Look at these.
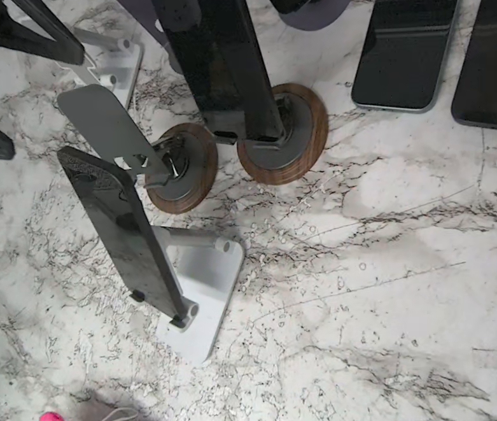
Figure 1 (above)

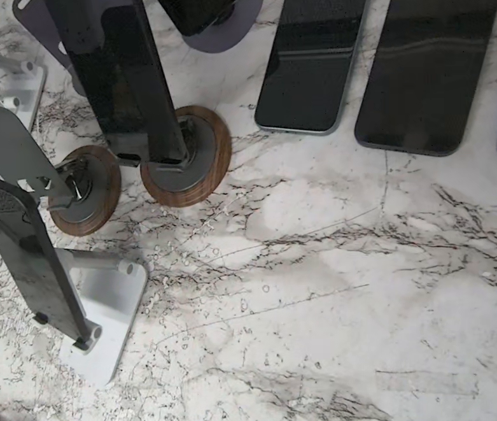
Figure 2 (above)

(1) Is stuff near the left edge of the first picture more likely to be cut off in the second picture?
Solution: Yes
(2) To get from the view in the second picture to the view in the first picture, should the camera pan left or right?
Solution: Left
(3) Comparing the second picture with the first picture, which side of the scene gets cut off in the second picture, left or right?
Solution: Left
